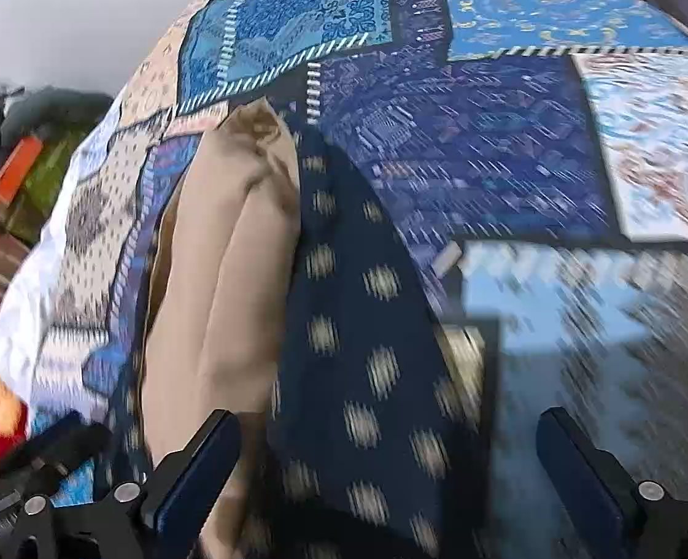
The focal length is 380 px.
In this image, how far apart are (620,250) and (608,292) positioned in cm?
2.1

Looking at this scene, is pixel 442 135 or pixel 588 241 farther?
pixel 442 135

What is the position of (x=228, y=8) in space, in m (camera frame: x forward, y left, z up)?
(0.360, 0.152, 0.334)

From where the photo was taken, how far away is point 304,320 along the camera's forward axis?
126 mm

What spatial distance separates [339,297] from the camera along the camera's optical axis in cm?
12.9

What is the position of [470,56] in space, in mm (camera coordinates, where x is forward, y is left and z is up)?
(208, -79, 150)

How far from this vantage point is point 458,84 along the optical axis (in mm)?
195

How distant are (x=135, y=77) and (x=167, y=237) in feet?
1.213

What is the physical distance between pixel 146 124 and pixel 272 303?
15.74 inches

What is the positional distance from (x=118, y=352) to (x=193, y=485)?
24.6cm

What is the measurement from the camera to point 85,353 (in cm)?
31.9

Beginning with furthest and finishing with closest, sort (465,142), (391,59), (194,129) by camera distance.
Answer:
(194,129)
(391,59)
(465,142)

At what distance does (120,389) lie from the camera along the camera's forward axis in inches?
7.90

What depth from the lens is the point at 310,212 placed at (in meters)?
0.142

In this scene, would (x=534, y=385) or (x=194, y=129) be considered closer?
(x=534, y=385)

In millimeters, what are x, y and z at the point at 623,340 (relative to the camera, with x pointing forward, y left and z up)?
(104, -97, -20)

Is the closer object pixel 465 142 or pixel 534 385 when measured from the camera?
pixel 534 385

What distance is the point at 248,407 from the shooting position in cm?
11.8

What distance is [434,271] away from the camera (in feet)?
0.462

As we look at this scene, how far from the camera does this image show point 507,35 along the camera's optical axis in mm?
207

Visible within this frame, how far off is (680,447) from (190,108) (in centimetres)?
47.8

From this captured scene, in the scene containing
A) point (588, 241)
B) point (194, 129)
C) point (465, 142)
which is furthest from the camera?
point (194, 129)

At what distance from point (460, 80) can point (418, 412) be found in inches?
7.43
